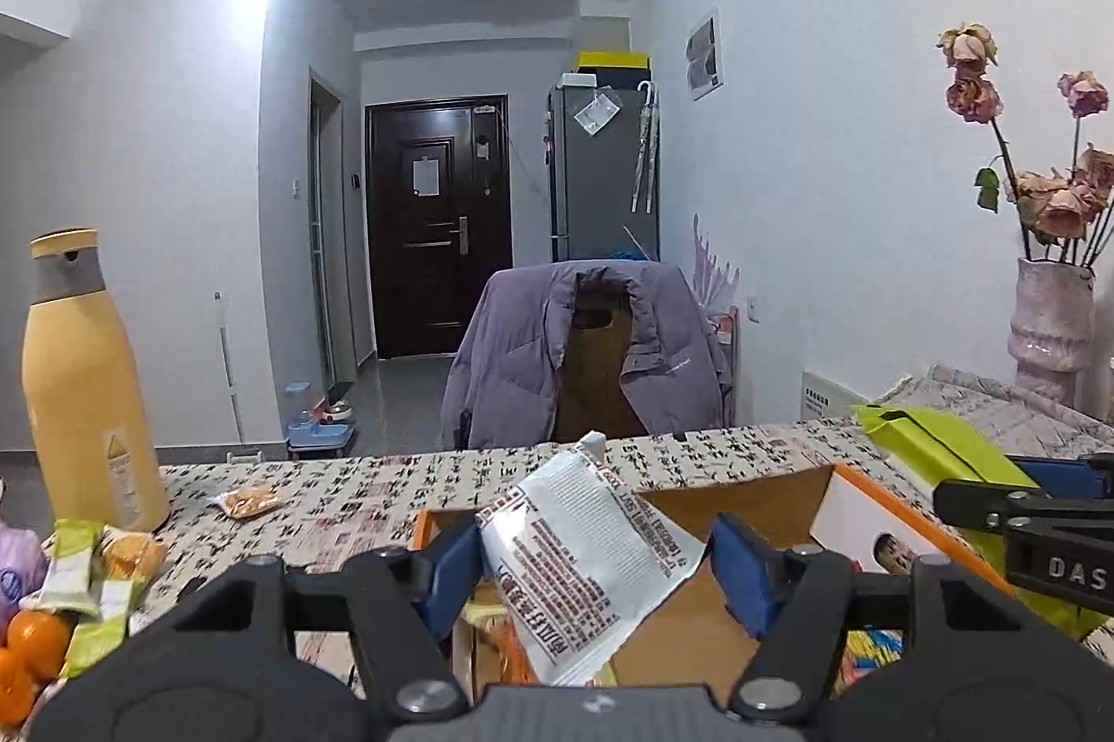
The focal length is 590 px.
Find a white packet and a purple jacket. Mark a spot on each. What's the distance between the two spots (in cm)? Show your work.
White packet: pixel (581, 557), depth: about 13.9 cm
Purple jacket: pixel (502, 380), depth: about 121.3 cm
Gap across the image: about 20.4 cm
Depth gap = 121.3 - 13.9 = 107.4 cm
Straight-line distance = sqrt(gap across the image^2 + depth gap^2) = sqrt(20.4^2 + 107.4^2) = 109.3 cm
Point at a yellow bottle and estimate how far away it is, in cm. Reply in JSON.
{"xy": [109, 472], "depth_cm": 41.0}
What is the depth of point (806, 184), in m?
1.570
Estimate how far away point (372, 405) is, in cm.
339.6
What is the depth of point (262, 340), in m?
2.431
